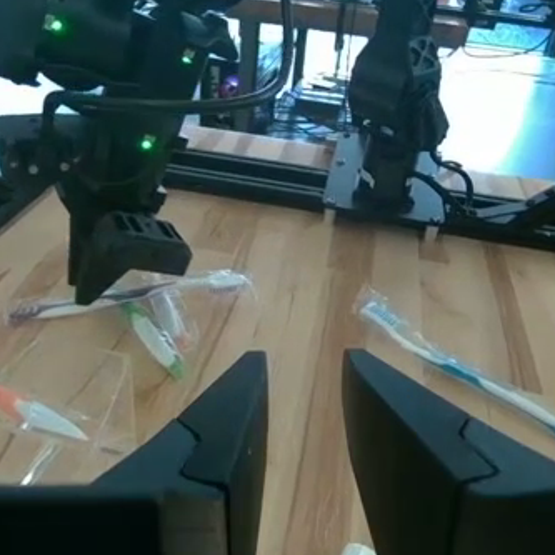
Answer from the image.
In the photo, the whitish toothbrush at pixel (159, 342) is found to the left of the gripper.
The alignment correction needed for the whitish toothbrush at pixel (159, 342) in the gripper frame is 3.4 in left and 5.3 in down.
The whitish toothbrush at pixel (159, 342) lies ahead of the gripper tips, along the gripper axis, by 10.5 in.
